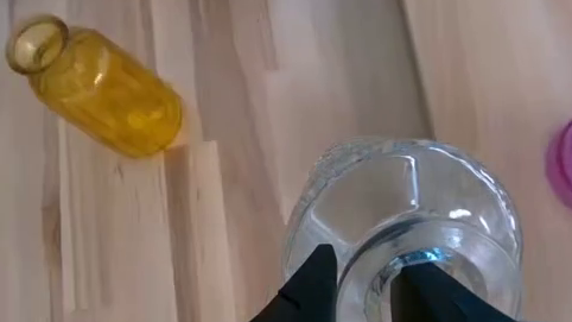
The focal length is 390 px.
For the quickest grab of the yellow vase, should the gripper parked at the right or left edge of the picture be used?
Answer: left
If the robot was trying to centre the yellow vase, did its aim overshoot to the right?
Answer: yes
